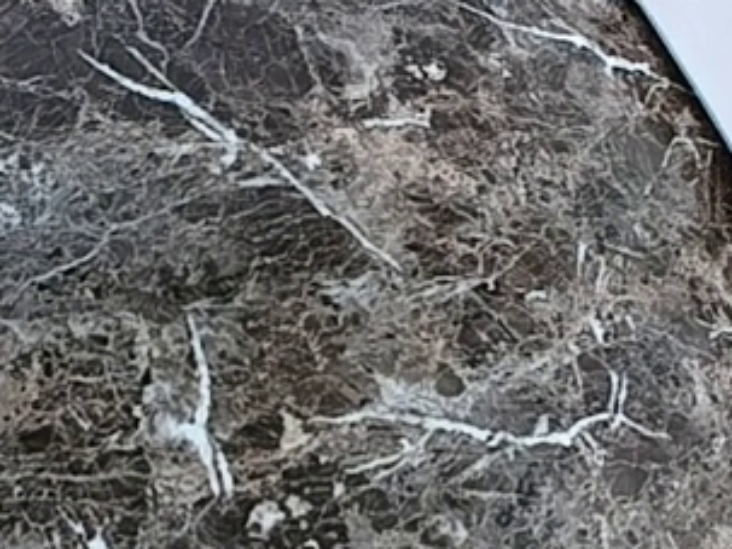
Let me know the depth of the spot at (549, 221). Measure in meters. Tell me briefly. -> The depth of the spot at (549, 221) is 0.451 m.
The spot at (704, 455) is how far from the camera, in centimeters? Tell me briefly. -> The z-distance from the camera to the spot at (704, 455) is 46.3 cm.
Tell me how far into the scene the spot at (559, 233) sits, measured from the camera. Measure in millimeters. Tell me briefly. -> From the viewpoint of this photo, the spot at (559, 233) is 452 mm away.
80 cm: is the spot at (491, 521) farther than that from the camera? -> no
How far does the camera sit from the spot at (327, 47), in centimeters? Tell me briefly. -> From the lens, the spot at (327, 47) is about 40.6 cm away.
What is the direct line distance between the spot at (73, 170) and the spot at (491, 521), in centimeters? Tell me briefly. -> Measured in 3D, the distance from the spot at (73, 170) to the spot at (491, 521) is 23.6 cm.
